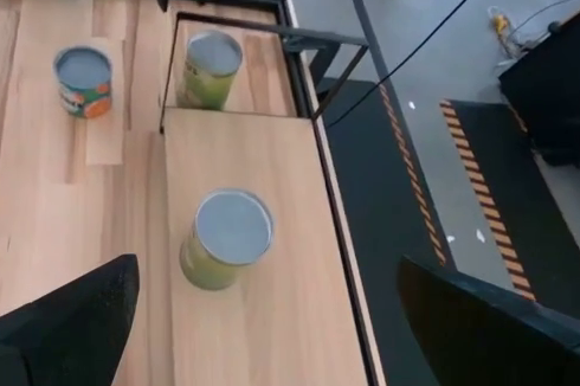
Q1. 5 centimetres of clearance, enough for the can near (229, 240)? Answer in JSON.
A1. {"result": false}

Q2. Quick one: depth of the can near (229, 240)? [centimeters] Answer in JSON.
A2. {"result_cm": 32}

